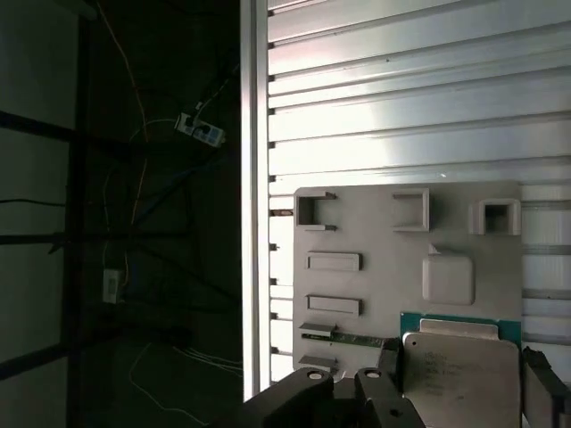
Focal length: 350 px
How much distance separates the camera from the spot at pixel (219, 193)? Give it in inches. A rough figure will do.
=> 57 inches
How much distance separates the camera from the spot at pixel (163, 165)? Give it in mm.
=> 1578 millimeters
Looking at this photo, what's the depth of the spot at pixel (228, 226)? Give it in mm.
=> 1416 millimeters
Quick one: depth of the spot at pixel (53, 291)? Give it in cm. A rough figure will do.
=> 159 centimeters
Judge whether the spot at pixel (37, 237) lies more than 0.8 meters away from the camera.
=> yes
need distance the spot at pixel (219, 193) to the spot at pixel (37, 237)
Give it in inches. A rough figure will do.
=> 32 inches
